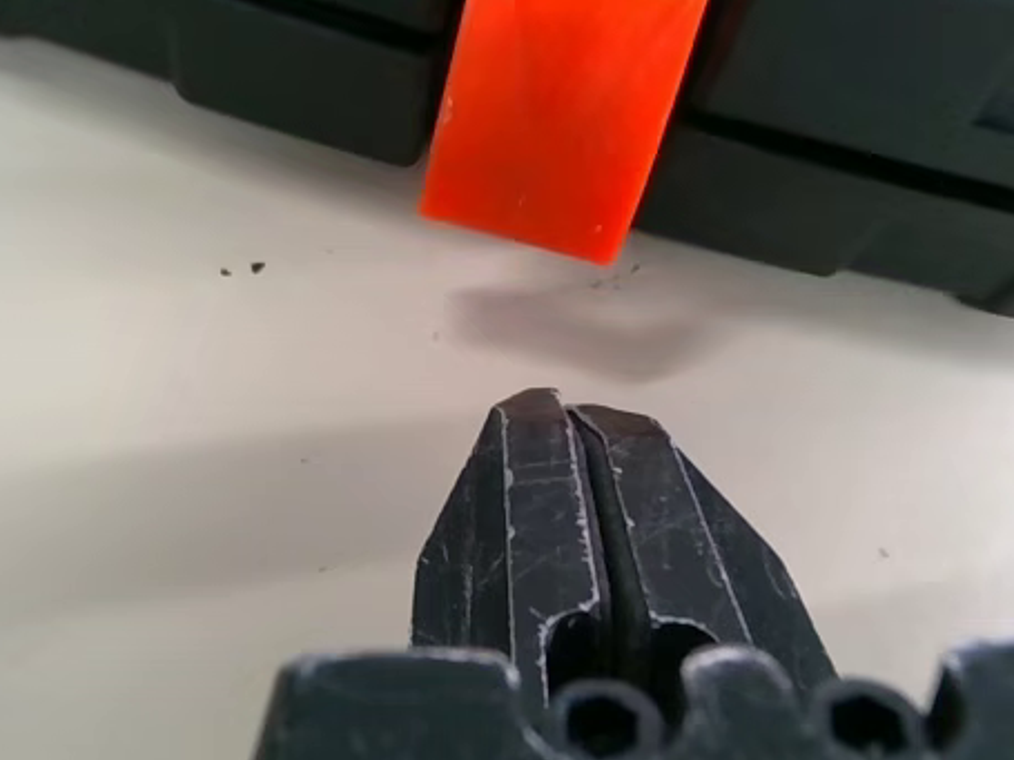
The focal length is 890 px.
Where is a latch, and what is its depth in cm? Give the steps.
Pixel: (564, 92)
Opposite edges: (448, 63), (664, 128)
Span in pixels = sqrt((664 - 448)^2 + (128 - 63)^2) = 226 px
True span: about 2.9 cm
Distance = focal length * true span / span in pixels = 890 * 2.9 / 226 = 11.4 cm
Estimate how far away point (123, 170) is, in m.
0.14
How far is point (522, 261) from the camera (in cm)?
14.3
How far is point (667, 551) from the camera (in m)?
0.07
